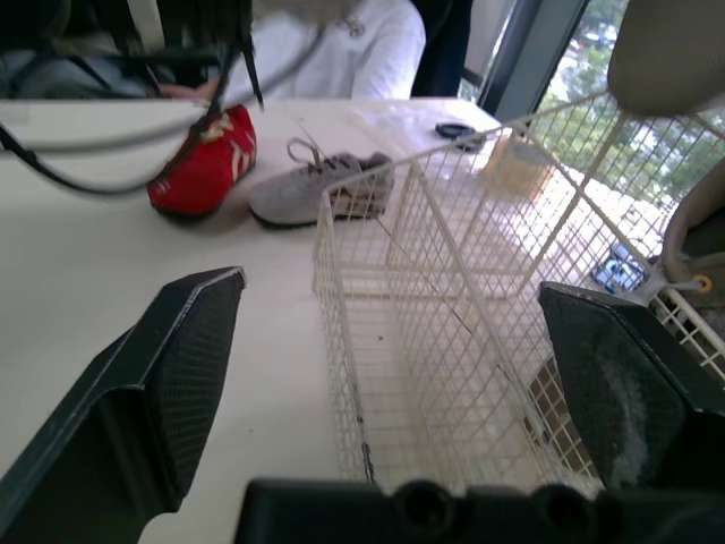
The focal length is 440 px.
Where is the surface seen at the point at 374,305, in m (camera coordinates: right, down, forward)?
(0.010, 0.029, 0.380)

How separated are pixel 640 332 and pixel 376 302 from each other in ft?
1.040

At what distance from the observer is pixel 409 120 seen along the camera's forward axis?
0.702 meters

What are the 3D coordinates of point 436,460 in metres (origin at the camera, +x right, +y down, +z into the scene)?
(0.047, 0.121, 0.281)

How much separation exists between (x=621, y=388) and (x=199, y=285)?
0.074 m

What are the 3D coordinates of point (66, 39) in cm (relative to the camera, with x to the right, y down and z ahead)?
(-14.0, -11.0, 20.4)

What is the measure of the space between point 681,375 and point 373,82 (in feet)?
2.896

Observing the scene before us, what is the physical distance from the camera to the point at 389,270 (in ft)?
1.352

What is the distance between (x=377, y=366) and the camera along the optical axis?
1.095 feet

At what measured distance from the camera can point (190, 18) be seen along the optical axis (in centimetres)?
21.2

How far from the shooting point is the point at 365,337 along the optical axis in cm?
35.4

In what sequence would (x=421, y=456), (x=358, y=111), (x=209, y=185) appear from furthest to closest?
(x=358, y=111) → (x=209, y=185) → (x=421, y=456)

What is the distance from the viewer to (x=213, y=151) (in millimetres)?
440

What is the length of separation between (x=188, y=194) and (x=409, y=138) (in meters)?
0.351

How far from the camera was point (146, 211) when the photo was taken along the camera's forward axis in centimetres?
43.0

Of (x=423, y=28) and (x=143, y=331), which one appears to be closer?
(x=143, y=331)

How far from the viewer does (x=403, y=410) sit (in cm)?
30.8

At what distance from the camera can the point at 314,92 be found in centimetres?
89.3

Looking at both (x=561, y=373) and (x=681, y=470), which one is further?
(x=561, y=373)

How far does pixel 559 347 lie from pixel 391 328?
0.903 feet

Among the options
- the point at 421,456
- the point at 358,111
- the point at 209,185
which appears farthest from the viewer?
the point at 358,111

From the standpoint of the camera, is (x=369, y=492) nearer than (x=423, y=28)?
Yes

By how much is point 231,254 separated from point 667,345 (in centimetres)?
38.0
